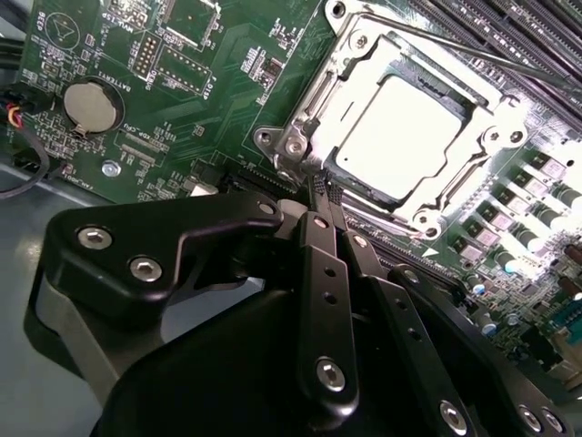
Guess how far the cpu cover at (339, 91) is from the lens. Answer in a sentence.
The image puts the cpu cover at (339, 91) at a depth of 5.5 in.
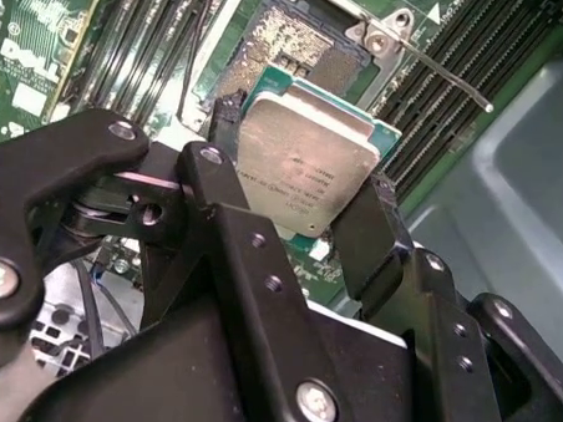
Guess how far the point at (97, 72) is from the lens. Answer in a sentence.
The image puts the point at (97, 72) at a depth of 8.1 in.
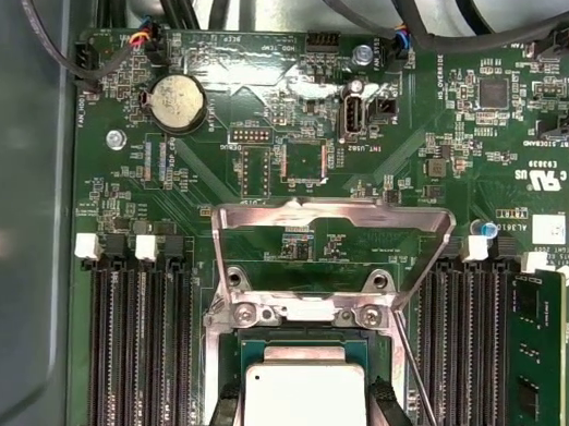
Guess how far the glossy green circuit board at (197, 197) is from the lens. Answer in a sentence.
The image puts the glossy green circuit board at (197, 197) at a depth of 6.5 in.
